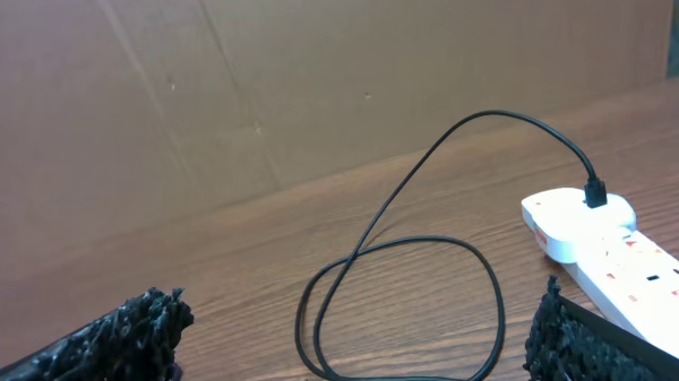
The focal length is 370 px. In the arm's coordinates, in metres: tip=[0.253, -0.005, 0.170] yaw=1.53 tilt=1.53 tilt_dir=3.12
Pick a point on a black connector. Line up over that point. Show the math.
Black connector: at (594, 188)
Going straight down, the gripper lands: below the picture
Error right in the picture: about 0.154 m
Error up in the picture: about 0.178 m
Picture right, in the arm's axes = (cos(yaw), sin(yaw)) = (cos(1.53), sin(1.53)) = (0.041, 0.999)
Picture up, in the arm's axes = (-sin(yaw), cos(yaw)) = (-0.999, 0.041)
Move = error right * picture right + error up * picture up = 0.154 * (0.041, 0.999) + 0.178 * (-0.999, 0.041) = (-0.172, 0.161) m
New position = tip + move = (0.253, -0.005) + (-0.172, 0.161) = (0.081, 0.156) m
Distance to move = sqrt((-0.172)^2 + 0.161^2) = 0.236 m
Already lined up (within 0.02 m)? 0.236 >= 0.02, so no
